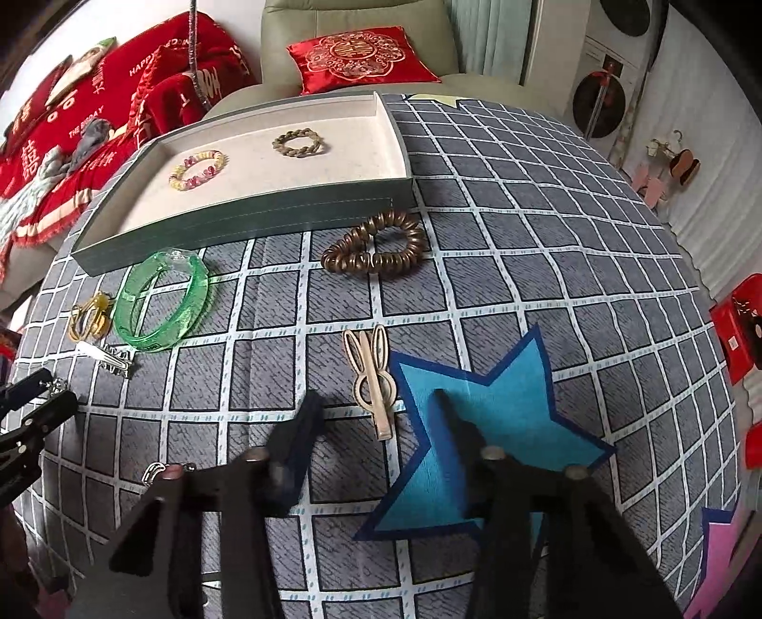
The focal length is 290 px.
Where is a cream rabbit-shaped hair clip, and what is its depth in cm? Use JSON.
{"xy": [369, 357], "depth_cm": 13.6}
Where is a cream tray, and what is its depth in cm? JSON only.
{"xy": [347, 196], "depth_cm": 15.9}
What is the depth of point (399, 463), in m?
0.11
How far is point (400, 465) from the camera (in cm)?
11.3
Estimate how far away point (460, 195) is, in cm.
20.0
